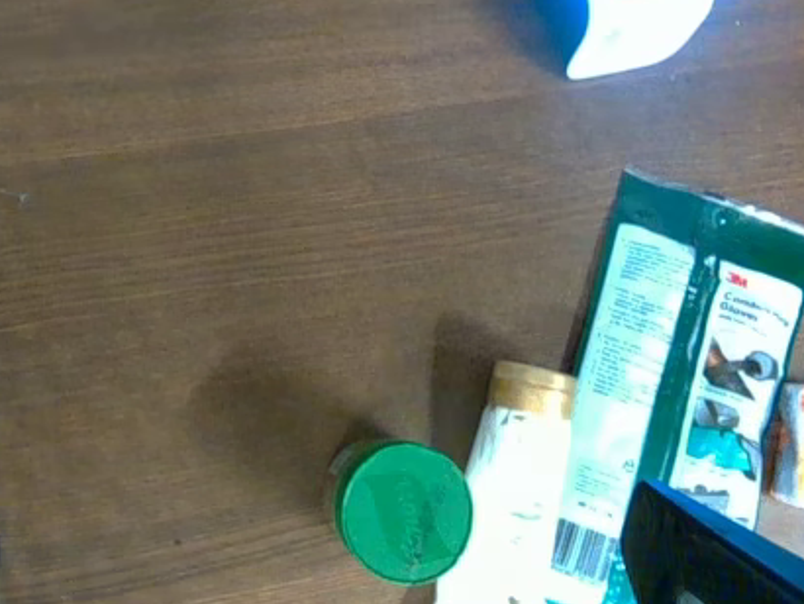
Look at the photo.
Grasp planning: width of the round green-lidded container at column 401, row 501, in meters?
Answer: 0.069
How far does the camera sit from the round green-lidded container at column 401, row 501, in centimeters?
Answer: 30.8
